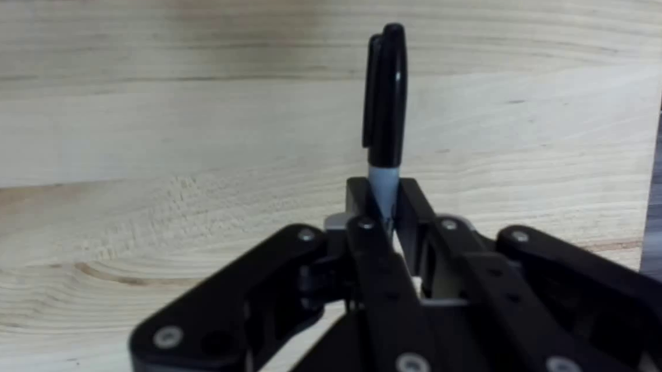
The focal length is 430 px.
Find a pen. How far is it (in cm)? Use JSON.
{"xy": [385, 97], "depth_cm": 14.8}
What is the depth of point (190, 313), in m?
0.09
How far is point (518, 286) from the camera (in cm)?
9.4
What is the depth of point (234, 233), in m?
0.23
